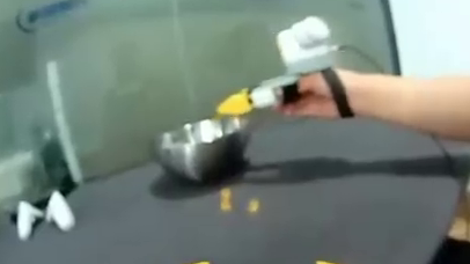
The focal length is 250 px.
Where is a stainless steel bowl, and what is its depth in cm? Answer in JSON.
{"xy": [205, 151], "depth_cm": 37.5}
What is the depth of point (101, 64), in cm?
57.3
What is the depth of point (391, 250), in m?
0.20
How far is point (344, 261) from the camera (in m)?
0.20
